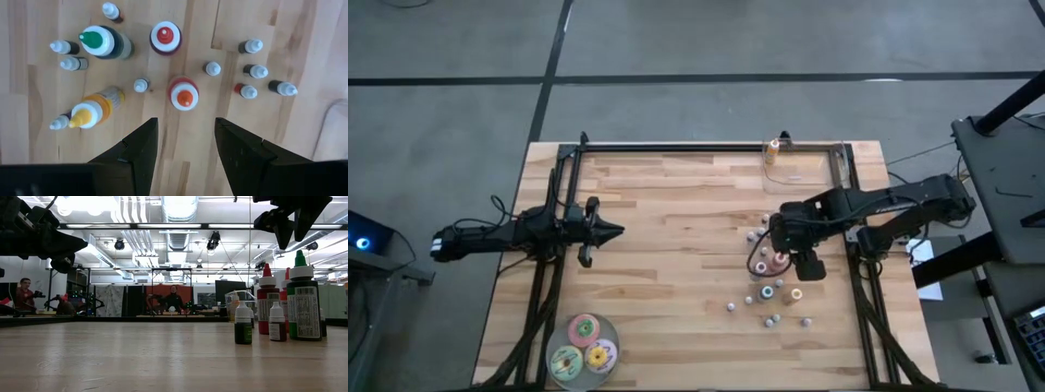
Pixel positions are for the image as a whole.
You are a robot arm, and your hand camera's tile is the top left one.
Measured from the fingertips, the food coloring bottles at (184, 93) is 6 centimeters away.
